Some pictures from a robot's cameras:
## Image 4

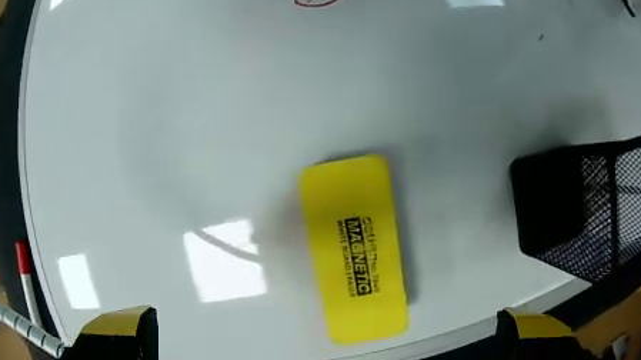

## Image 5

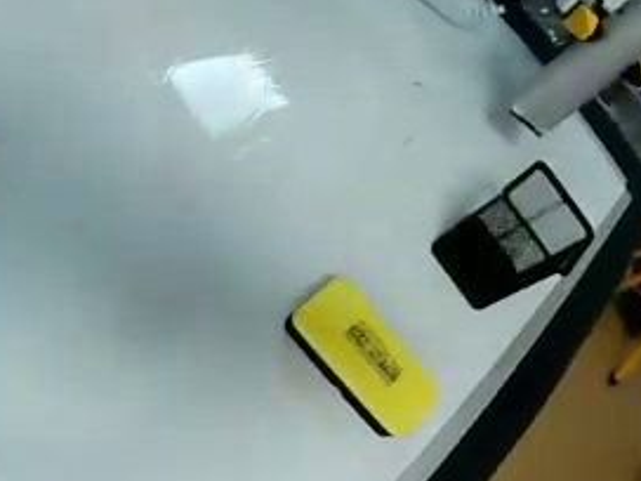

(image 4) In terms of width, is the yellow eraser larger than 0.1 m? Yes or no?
no
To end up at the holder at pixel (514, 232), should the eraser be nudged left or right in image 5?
right
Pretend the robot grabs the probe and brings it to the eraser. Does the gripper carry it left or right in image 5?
left
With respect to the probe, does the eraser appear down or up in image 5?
down
